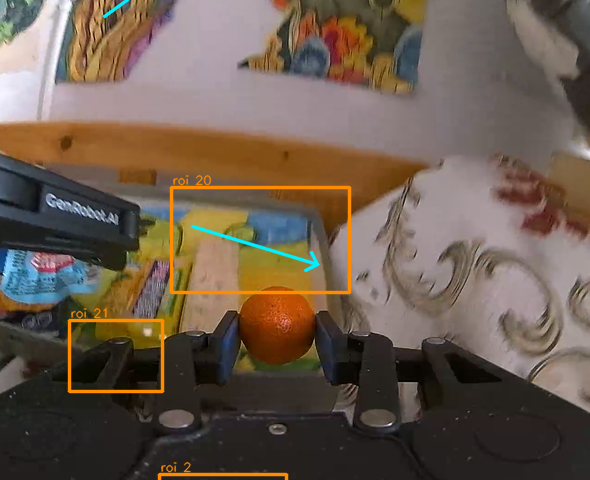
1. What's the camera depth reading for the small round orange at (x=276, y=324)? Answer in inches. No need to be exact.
5 inches.
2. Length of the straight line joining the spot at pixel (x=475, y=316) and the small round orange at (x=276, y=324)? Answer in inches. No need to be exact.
4 inches.
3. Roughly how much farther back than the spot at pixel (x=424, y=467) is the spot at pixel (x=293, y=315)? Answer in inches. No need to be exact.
3 inches.
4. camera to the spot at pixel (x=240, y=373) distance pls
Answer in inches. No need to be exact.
6 inches.
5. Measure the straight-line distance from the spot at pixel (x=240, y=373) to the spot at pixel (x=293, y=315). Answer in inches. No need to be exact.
2 inches.
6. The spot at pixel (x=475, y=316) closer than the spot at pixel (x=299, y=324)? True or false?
False.
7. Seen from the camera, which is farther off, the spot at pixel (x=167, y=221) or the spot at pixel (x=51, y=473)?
The spot at pixel (x=167, y=221).
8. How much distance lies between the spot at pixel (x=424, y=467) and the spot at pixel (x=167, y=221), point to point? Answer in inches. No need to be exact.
14 inches.
